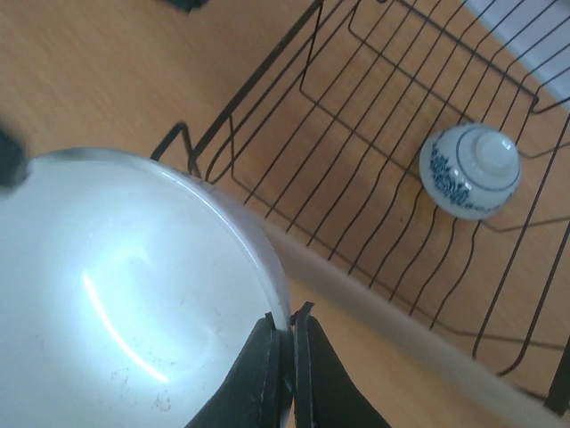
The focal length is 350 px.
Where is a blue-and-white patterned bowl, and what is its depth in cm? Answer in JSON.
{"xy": [469, 162], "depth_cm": 37.6}
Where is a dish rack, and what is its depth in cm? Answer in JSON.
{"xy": [335, 115], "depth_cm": 43.0}
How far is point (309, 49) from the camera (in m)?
0.45
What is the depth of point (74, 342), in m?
0.13
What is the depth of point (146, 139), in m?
0.38
